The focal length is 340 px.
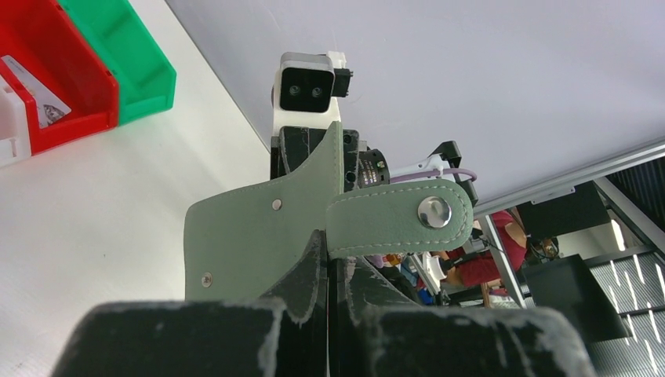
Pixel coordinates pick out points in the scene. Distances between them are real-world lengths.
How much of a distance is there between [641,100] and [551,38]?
9.57 inches

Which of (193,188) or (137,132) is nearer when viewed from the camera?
(137,132)

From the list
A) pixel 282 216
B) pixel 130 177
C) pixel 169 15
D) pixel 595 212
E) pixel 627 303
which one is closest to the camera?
pixel 282 216

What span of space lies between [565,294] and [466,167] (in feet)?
13.880

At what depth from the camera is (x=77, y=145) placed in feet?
1.482

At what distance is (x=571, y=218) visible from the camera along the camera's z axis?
0.976 m

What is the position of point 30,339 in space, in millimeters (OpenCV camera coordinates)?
(-311, 152, 341)

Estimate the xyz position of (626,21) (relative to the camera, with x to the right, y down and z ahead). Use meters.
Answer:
(0.563, -0.328, 0.657)

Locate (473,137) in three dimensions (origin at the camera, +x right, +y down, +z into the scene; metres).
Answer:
(0.330, -0.126, 0.825)

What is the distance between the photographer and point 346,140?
0.880 ft

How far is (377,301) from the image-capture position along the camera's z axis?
0.074 m

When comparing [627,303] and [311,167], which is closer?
[311,167]

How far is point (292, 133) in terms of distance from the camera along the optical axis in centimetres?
25.7

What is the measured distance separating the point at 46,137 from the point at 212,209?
308mm

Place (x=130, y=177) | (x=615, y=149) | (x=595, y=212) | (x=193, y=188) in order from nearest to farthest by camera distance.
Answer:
(x=130, y=177)
(x=193, y=188)
(x=615, y=149)
(x=595, y=212)

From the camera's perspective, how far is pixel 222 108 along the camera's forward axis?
760 millimetres

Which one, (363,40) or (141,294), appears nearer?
(141,294)

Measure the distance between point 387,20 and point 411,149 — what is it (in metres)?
0.309

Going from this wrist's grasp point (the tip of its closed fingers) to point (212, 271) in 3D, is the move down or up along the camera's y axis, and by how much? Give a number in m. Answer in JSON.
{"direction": "down", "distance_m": 0.035}

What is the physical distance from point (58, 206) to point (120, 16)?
1.034 ft

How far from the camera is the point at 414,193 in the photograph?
101mm

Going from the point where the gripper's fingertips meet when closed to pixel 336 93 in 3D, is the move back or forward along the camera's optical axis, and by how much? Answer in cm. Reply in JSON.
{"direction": "forward", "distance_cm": 12.8}

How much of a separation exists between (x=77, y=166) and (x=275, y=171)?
0.336m

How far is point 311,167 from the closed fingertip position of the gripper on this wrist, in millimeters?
33

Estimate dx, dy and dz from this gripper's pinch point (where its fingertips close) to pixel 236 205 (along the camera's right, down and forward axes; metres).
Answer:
(-0.061, -0.009, 0.060)

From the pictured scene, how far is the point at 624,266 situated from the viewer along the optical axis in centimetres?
399.9

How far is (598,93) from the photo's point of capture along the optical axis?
72.6 centimetres
